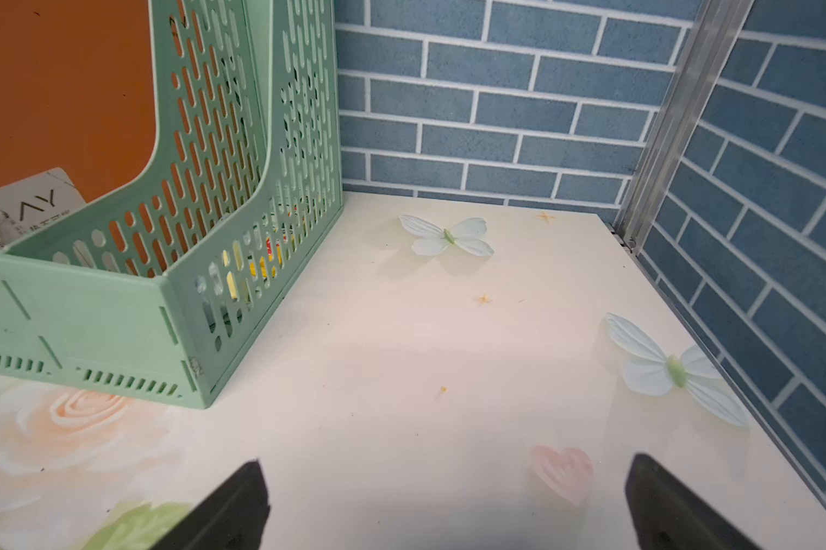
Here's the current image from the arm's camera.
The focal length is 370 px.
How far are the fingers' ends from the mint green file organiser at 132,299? 17.8 centimeters
